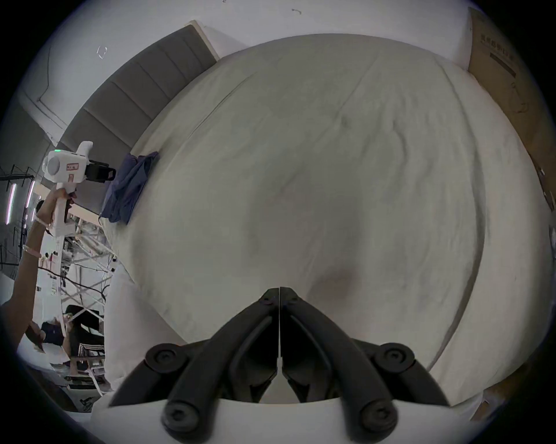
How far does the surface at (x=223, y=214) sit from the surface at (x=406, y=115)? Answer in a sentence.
The distance is about 280 millimeters.
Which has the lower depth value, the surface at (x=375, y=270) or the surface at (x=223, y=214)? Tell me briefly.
The surface at (x=375, y=270), it seems.
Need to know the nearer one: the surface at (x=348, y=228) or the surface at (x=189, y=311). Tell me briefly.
The surface at (x=348, y=228), by the look of it.
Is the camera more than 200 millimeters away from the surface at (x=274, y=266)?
no
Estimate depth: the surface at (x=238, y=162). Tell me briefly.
Approximately 201 millimeters.
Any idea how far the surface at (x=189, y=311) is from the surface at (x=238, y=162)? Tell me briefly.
approx 194 millimeters
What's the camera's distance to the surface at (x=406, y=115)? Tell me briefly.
Around 150 millimeters.
